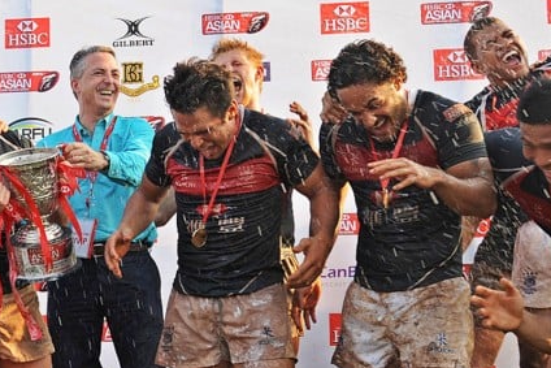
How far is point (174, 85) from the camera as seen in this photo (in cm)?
410

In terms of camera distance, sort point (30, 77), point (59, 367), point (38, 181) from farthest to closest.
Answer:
point (30, 77) > point (59, 367) > point (38, 181)

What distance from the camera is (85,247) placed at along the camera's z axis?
4841mm

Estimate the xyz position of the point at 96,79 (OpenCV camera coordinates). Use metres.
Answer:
(-0.99, -0.58, 4.89)

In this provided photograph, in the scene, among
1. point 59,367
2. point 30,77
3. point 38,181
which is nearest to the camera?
point 38,181

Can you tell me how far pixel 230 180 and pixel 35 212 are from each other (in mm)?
926

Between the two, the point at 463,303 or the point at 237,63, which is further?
the point at 237,63

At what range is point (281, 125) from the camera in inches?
168

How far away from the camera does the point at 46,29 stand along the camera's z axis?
6.61 meters

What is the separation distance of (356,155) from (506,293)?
3.64 feet

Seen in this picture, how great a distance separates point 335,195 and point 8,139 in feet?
5.60

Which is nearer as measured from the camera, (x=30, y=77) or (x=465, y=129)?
(x=465, y=129)

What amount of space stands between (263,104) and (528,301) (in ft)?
8.37

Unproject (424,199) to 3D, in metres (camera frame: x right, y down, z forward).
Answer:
(0.65, 0.08, 4.09)

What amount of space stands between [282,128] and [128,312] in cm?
133

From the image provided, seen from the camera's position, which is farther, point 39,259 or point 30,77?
point 30,77

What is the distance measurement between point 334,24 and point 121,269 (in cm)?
282

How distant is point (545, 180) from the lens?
4.07m

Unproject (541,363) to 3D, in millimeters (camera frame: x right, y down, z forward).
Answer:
(1446, 995, 5024)

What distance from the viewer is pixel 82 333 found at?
4.76 metres

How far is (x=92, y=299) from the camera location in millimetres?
4760

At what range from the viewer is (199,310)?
4113 millimetres

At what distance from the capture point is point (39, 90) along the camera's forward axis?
6567 mm
